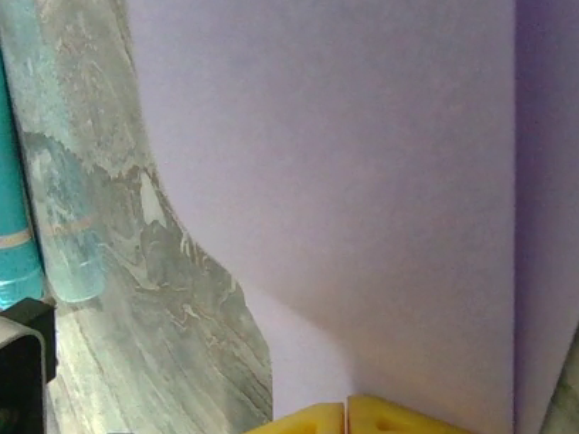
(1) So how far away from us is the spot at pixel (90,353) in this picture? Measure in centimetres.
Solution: ~35.7cm
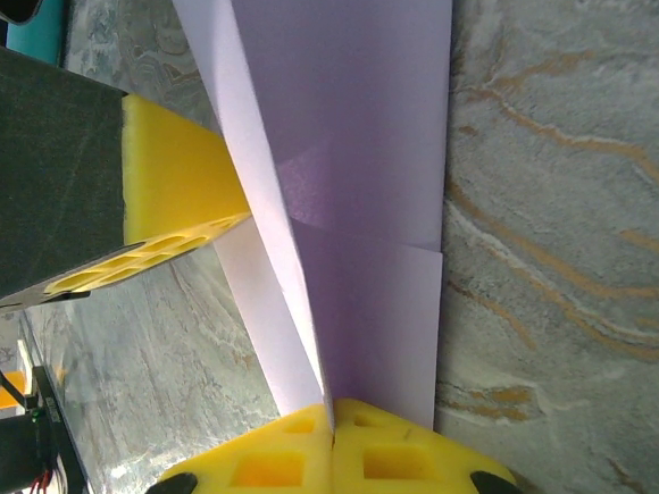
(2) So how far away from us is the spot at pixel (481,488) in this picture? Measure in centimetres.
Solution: ~5.8cm
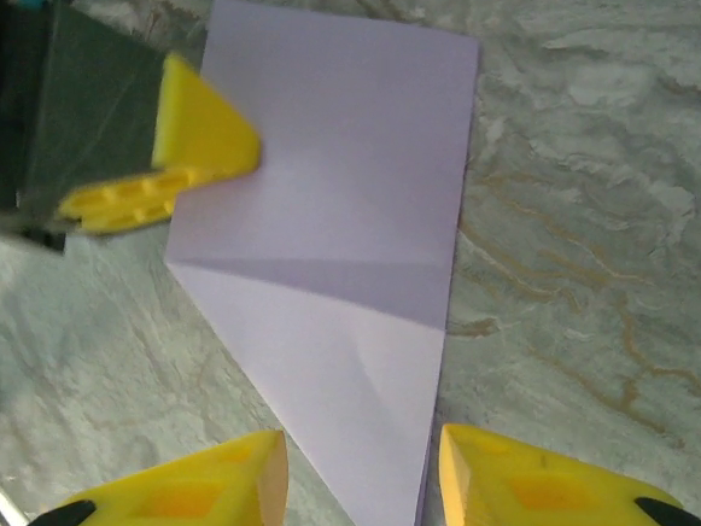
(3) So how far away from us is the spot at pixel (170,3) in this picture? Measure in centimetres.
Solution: ~29.0cm
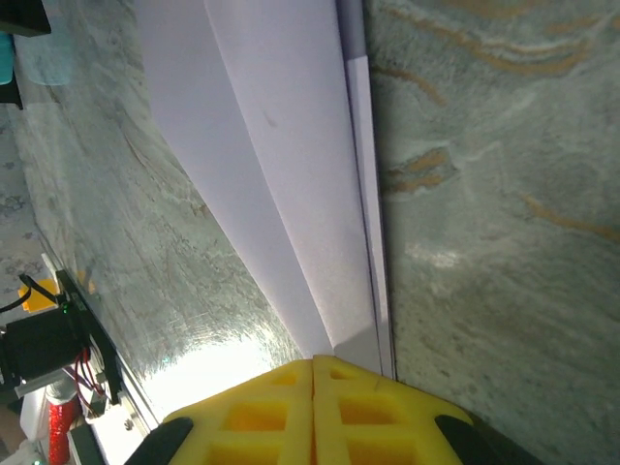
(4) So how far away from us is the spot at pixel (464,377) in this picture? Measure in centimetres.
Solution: ~6.5cm
